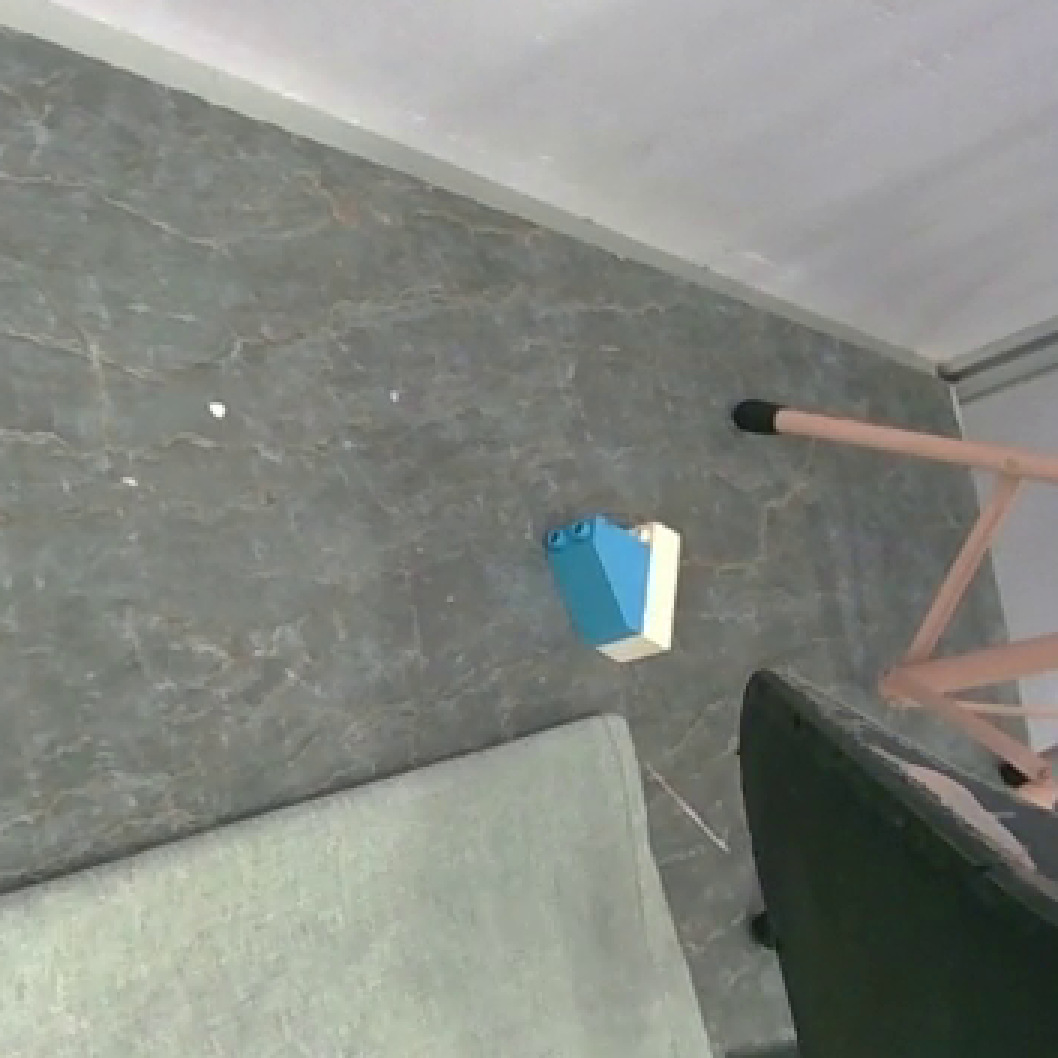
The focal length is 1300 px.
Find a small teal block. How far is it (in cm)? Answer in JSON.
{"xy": [597, 558], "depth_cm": 61.1}
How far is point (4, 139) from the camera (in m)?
0.507
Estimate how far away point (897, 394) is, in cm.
90.2
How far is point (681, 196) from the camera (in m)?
0.742
